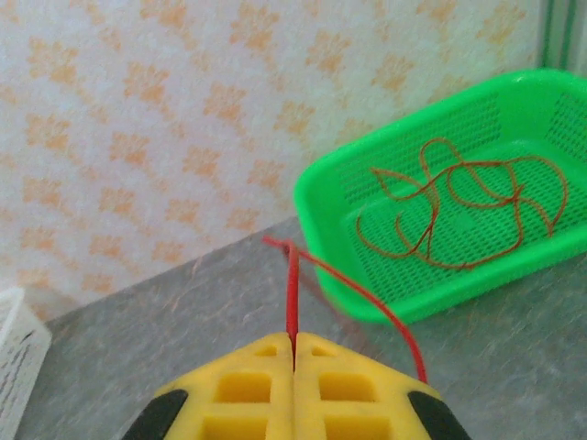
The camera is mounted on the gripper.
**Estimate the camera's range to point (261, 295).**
approximately 51.4 centimeters

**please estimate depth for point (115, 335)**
approximately 57.2 centimeters

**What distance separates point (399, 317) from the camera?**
approximately 32.3 centimeters

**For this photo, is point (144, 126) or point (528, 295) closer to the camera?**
point (528, 295)

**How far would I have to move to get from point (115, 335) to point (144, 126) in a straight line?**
approximately 34.0 centimeters

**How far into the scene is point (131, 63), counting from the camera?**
approximately 40.6 centimeters

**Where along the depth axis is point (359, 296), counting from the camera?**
approximately 37.0 centimeters

